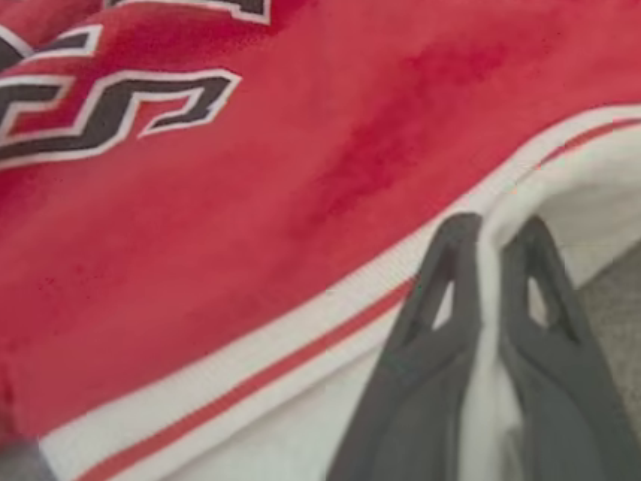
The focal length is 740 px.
Camera-to-jersey at 130,114 range? (Unit: millimetres) No need to be exact. Return JSON.
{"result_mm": 200}
closer to camera: the spot at pixel 302,121 or the spot at pixel 250,332? Return JSON.
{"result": "spot at pixel 250,332"}
the depth at the spot at pixel 263,280? (Unit: millimetres) No need to be exact. Return JSON.
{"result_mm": 150}
Tell me how far into the scene the spot at pixel 66,24 sits, measured from the camera. (Unit: millimetres) No need to be exact. Return JSON.
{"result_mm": 214}
Pick the farther one: the spot at pixel 576,184 or the spot at pixel 286,81. Return JSON.
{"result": "spot at pixel 286,81"}
If I'm looking through this camera, how far away is the spot at pixel 208,147? (Unit: millimetres) No need to be exact. Return JSON.
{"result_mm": 179}
How far is it from the spot at pixel 66,24 over to the jersey at 130,114? (Unit: millimetres) No need to be exact. Return JSON.
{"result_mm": 35}
